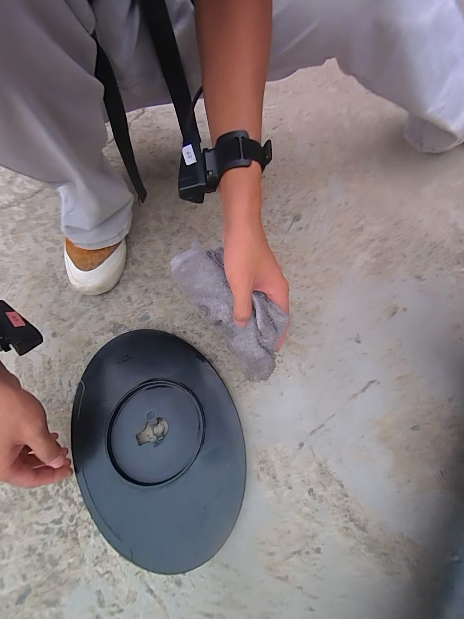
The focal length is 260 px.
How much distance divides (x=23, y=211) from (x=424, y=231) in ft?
2.67

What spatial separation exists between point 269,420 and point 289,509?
0.345 ft

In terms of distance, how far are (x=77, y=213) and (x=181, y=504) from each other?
42.5cm

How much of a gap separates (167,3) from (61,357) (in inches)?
21.05

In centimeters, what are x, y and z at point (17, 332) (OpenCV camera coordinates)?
(-26.1, 2.8, 31.0)

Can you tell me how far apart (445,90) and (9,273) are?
848 millimetres

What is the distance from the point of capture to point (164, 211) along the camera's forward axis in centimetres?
54.0

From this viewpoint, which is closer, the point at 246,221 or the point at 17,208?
the point at 246,221

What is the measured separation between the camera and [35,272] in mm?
493

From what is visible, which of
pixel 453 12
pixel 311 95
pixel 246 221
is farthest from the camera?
pixel 311 95

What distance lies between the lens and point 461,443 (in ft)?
1.12

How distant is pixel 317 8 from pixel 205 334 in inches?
17.84

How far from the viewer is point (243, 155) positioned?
0.26m

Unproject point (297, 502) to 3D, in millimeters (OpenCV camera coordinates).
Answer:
(83, 248, 327)

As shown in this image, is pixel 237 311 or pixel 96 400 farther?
pixel 96 400

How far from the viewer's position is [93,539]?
0.32 metres

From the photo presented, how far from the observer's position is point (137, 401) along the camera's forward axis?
0.37 m

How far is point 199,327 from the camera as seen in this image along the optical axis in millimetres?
433

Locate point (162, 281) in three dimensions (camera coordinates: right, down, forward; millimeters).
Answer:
(-129, -52, 472)

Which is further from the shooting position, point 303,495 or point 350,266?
point 350,266

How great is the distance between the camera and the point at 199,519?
0.31m

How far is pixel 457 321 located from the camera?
0.41 meters

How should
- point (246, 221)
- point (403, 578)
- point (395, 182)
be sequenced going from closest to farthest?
point (246, 221) → point (403, 578) → point (395, 182)
